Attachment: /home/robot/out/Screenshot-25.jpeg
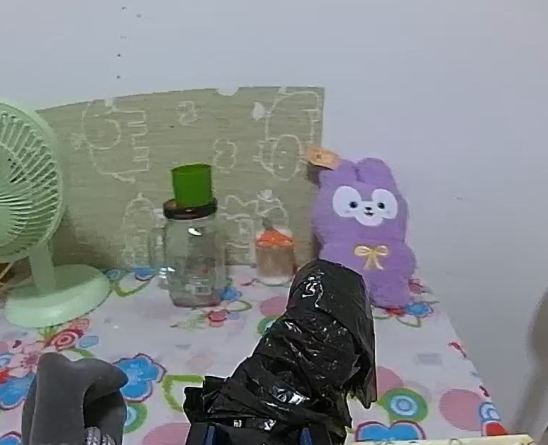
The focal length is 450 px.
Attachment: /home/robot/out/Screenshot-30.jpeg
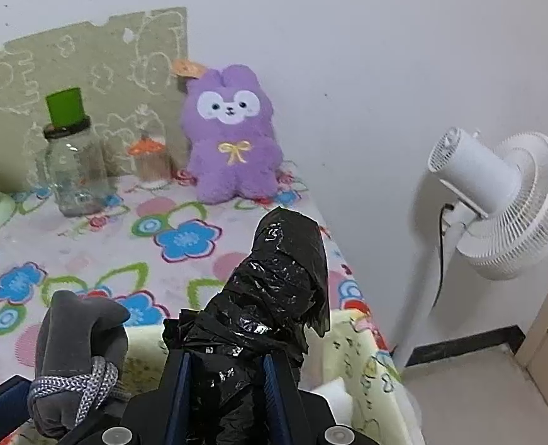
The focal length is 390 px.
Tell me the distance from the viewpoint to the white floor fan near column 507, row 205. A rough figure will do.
Somewhere near 58cm.
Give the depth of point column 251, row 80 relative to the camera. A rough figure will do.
58cm or so.
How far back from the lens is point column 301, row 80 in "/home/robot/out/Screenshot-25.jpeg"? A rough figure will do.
The depth is 64cm.
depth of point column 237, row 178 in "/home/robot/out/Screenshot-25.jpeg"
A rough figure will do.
The depth is 69cm.
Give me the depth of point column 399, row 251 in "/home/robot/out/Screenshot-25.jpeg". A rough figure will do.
The depth is 59cm.
